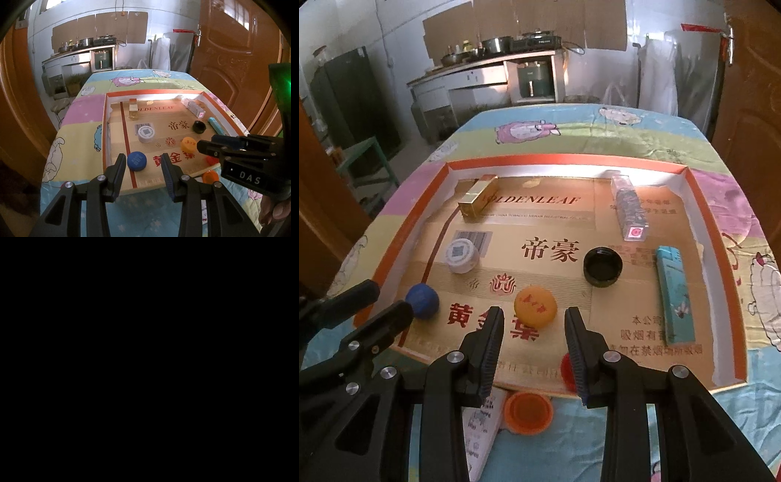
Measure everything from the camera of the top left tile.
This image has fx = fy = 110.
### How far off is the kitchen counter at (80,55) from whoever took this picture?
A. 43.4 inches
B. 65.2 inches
A

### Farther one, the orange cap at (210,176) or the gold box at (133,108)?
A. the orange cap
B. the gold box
B

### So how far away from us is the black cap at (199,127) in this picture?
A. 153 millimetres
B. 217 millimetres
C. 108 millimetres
B

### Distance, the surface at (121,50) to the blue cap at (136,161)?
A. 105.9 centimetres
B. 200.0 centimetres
B

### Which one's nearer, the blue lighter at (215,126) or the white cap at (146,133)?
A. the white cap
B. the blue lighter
A

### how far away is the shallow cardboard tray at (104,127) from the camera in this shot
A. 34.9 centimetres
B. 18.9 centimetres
B

